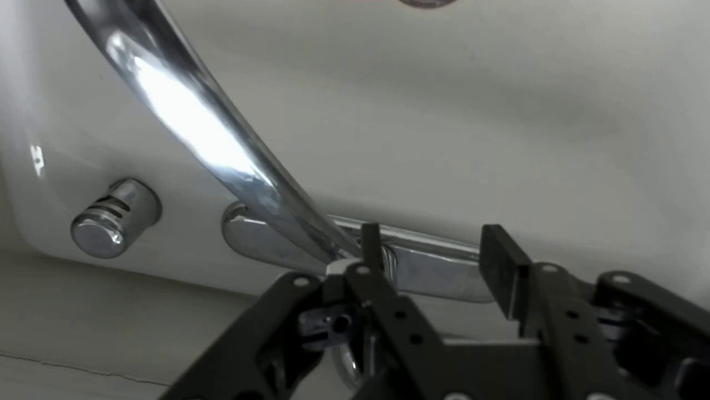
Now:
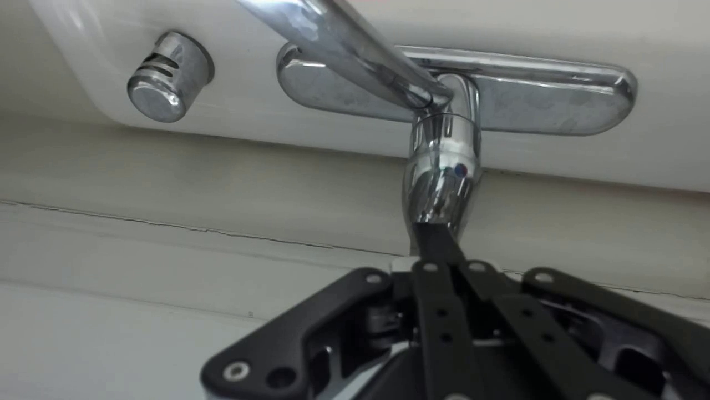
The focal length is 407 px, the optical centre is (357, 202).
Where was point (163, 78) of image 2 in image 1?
[112, 218]
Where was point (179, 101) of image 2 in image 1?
[123, 240]
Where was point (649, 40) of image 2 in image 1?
[521, 234]
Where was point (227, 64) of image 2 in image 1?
[175, 211]
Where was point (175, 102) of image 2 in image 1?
[118, 241]
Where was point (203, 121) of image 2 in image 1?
[134, 259]
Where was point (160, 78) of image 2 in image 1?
[109, 218]
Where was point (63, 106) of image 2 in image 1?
out of view
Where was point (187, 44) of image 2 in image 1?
[142, 190]
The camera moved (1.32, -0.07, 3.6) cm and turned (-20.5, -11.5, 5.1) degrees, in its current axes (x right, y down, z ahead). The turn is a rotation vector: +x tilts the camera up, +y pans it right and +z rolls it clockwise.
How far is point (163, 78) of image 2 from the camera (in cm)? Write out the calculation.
Match in image 1: (112, 218)
Lens distortion: small
With the camera's turn undone = (112, 218) rotated by (20.5, 11.5, -5.1) degrees = (202, 91)
Disparity in x = 202 - 163 = 39 px
Pixels from centre = 202 - 357 = -155 px
Depth = (focal length * move right - pixels from centre * move ahead) / disparity = (407 * 1.32 - (-155) * 3.6) / 39 = (537.24 - (-558)) / 39 = 1095.24 / 39 = 28.1 cm
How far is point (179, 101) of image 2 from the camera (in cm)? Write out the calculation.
Match in image 1: (123, 240)
Lens distortion: small
With the camera's turn undone = (123, 240) rotated by (20.5, 11.5, -5.1) degrees = (216, 111)
Disparity in x = 216 - 179 = 37 px
Pixels from centre = 216 - 357 = -141 px
Depth = (focal length * move right - pixels from centre * move ahead) / disparity = (407 * 1.32 - (-141) * 3.6) / 37 = (537.24 - (-507.6)) / 37 = 1044.84 / 37 = 28.2 cm
